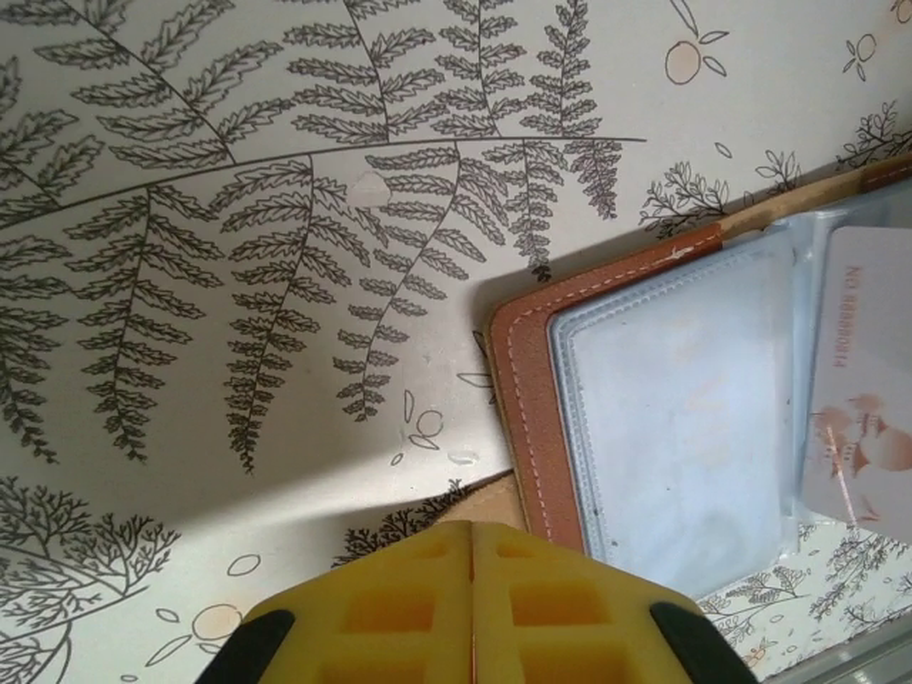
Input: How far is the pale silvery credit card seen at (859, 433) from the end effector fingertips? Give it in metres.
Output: 0.106 metres
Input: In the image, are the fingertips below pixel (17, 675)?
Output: no
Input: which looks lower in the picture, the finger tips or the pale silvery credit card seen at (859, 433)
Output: the finger tips
